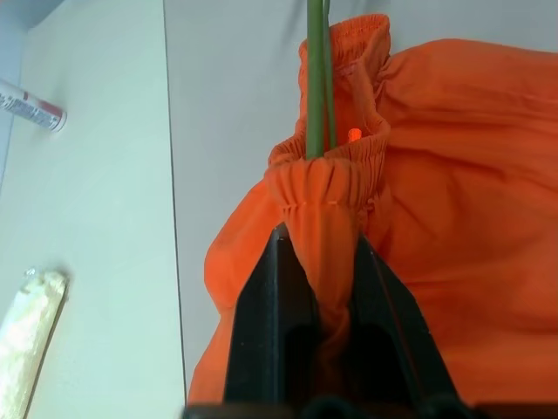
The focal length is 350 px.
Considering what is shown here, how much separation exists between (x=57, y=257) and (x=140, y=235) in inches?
6.42

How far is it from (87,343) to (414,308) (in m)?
0.402

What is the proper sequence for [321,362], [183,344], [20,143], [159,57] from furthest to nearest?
[20,143] > [159,57] > [183,344] > [321,362]

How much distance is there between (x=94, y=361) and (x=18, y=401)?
0.113 m

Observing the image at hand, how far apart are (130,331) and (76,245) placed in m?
0.158

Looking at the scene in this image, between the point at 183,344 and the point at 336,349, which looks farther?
the point at 183,344

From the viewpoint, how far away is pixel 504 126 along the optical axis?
176 mm

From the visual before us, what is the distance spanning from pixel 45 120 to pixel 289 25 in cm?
42.1

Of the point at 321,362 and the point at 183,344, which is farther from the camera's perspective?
the point at 183,344

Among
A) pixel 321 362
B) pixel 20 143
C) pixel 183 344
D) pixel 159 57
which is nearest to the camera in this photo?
pixel 321 362

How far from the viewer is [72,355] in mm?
376

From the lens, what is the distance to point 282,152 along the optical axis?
84 mm

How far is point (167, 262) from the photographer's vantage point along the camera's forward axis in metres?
0.336

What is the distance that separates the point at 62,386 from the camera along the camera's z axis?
371 mm

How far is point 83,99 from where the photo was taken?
523 millimetres

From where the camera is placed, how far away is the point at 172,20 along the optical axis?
446 mm

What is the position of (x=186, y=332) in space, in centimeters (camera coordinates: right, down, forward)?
(-8.1, 10.6, 30.0)

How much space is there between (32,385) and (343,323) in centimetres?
47.2

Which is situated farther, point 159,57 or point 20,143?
point 20,143

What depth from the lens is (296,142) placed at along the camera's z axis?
3.41 inches

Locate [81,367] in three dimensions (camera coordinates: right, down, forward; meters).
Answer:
(-0.210, 0.167, 0.363)

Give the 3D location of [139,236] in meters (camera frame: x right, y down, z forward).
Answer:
(-0.150, 0.028, 0.369)

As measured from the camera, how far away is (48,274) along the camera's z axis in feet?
1.365
